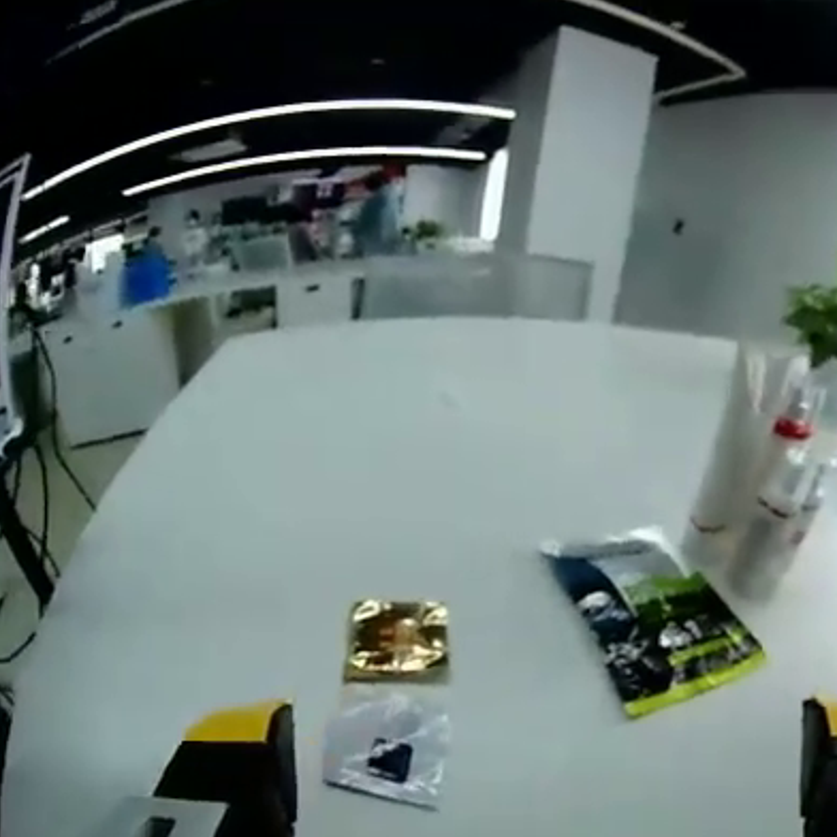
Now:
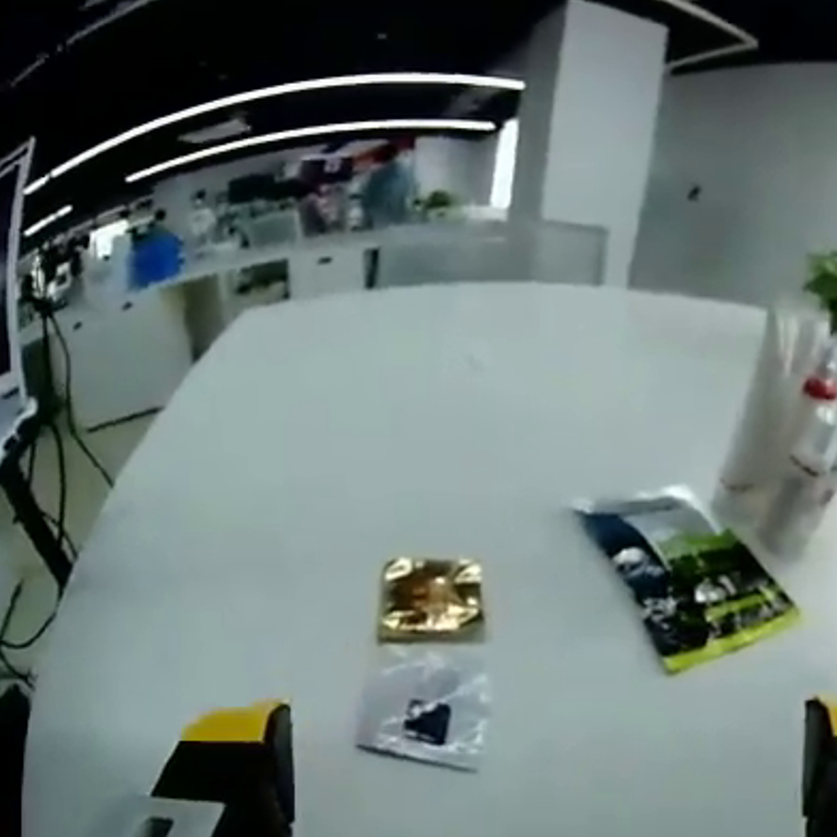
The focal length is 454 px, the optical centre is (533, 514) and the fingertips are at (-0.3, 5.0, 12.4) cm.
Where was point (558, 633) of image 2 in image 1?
[521, 676]
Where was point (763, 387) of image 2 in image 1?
[733, 425]
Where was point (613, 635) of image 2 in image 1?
[577, 679]
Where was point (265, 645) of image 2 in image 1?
[237, 678]
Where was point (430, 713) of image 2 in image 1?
[392, 752]
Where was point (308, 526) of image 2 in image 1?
[281, 562]
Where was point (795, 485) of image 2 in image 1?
[764, 527]
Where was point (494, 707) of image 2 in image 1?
[453, 748]
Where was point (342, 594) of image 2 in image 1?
[311, 632]
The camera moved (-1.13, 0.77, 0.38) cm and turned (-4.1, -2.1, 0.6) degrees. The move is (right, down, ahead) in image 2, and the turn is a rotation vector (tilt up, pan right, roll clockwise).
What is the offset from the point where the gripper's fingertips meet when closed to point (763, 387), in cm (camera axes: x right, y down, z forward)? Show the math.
Match in image 1: (733, 425)
Lens distortion: too large to triangulate
Depth ≈ 28.3 cm
Right of the camera ≈ 16.3 cm
Down from the camera ≈ -9.0 cm
Offset = (right, down, depth) − fingertips = (16.3, -9.0, 28.3) − (-0.3, 5.0, 12.4) = (16.6, -14.0, 15.9) cm
Between the fingers? no
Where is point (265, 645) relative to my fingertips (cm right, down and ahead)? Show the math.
Match in image 1: (237, 678)
Lens distortion: too large to triangulate
Depth ≈ 22.5 cm
Right of the camera ≈ -15.7 cm
Down from the camera ≈ 7.7 cm
Offset = (right, down, depth) − fingertips = (-15.7, 7.7, 22.5) − (-0.3, 5.0, 12.4) = (-15.4, 2.7, 10.1) cm
Between the fingers? no
